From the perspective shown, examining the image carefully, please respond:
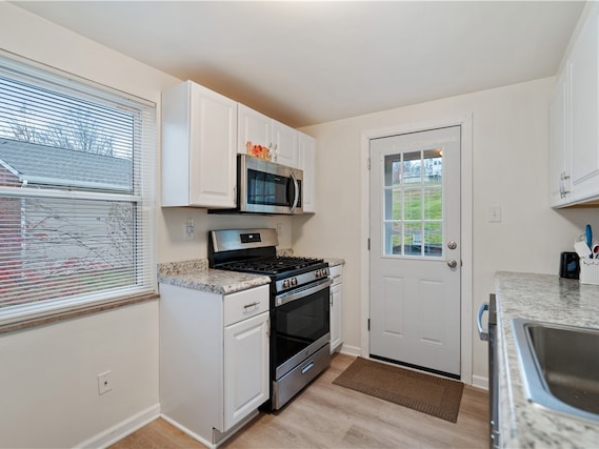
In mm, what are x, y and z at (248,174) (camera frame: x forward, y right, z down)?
(2221, -369, -372)

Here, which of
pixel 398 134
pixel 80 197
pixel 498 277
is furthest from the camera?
pixel 398 134

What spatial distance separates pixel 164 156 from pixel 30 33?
0.82m

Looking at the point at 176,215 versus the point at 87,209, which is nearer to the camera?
the point at 87,209

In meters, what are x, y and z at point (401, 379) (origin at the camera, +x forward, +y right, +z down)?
(2.38, 0.82, 1.24)

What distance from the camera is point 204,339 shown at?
1.73m

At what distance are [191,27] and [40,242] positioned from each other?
1364 millimetres

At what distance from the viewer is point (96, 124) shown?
1.79 metres

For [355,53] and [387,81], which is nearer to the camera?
[355,53]

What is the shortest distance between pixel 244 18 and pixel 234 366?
73.2 inches

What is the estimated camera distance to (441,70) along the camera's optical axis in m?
2.02

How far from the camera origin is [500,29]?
62.3 inches

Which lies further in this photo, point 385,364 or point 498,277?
point 385,364

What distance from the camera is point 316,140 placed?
309 cm

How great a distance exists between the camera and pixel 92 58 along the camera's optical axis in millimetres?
1725

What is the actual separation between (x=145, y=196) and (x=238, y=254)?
2.83 feet

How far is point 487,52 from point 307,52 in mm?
1087

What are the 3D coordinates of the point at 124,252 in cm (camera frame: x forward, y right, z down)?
(191, -110, 18)

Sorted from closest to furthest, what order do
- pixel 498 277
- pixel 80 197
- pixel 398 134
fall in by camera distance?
pixel 80 197 < pixel 498 277 < pixel 398 134

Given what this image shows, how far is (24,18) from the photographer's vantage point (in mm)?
1494

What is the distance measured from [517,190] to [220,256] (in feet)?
7.52

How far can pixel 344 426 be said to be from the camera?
185 cm

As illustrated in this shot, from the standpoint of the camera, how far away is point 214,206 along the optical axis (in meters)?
2.04
